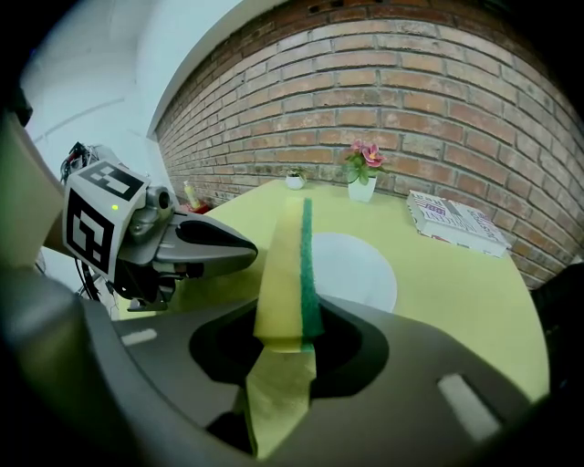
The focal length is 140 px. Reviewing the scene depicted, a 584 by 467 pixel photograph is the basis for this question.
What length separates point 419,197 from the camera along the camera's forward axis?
0.872 feet

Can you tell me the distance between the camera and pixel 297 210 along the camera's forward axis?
0.453ft

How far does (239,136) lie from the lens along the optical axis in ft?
1.770

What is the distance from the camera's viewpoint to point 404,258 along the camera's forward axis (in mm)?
176

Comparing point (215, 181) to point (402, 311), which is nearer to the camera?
point (402, 311)

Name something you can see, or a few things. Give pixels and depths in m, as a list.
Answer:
- round white plate (360, 269): 0.169 m
- cloth (285, 275): 0.097 m

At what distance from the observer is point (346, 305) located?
0.251 feet

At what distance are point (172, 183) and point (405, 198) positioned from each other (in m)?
2.389

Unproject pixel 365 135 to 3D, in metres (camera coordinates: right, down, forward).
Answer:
(0.202, -0.263, 0.316)

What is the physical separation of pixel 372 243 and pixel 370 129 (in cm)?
32.3

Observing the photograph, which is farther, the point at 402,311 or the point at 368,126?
the point at 368,126

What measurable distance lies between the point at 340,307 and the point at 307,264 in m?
0.040

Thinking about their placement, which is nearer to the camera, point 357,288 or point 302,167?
point 357,288

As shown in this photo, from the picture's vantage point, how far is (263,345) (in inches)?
3.13

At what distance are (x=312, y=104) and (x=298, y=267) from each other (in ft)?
1.566

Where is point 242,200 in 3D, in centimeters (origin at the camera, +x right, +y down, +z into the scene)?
(-15.7, -8.9, 40.3)

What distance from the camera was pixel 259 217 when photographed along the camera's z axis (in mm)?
309

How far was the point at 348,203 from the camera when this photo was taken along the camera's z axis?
0.330 m
